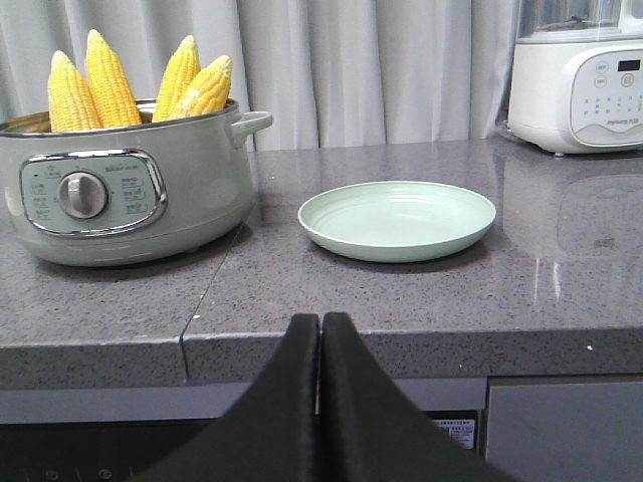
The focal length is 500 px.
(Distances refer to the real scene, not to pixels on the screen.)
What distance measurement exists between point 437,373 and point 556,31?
62.0cm

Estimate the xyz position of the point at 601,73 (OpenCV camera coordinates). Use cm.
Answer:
(38.1, -20.9, 68.3)

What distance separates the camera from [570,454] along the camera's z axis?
0.397 metres

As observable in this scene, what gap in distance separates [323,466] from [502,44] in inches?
35.41

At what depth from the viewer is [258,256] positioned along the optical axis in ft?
1.593

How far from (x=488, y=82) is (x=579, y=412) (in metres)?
0.660

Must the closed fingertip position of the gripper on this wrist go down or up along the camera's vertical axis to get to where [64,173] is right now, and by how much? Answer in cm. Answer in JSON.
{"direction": "up", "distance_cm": 7.4}

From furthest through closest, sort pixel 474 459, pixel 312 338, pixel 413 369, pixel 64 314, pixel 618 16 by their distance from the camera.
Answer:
pixel 618 16
pixel 64 314
pixel 413 369
pixel 312 338
pixel 474 459

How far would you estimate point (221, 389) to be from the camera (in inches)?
15.07

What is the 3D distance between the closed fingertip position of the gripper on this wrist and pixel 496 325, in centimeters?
26.4

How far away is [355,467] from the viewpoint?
61 mm

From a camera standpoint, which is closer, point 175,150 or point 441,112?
point 175,150

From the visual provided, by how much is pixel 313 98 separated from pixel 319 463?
0.859m

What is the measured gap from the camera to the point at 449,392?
38.1 cm

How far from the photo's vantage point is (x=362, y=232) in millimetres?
505

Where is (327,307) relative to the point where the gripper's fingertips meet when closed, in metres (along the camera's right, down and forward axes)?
(0.004, 0.033, 0.265)

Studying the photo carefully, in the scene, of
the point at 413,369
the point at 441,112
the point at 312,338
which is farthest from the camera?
the point at 441,112

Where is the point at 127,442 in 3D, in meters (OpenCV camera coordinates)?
(-0.161, 0.179, 0.417)

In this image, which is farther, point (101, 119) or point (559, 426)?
point (101, 119)

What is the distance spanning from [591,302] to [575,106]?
1.407 feet

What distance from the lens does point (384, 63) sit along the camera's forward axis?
900 millimetres

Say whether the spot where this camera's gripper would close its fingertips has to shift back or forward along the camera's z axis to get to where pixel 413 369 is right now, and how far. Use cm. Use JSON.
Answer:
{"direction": "forward", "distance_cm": 24.1}

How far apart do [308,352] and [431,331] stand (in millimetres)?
271

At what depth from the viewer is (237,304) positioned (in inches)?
15.77

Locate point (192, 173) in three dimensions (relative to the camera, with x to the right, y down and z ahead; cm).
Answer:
(-11.7, -4.9, 45.3)

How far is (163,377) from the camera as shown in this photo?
37.1 cm

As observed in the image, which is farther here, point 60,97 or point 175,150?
point 60,97
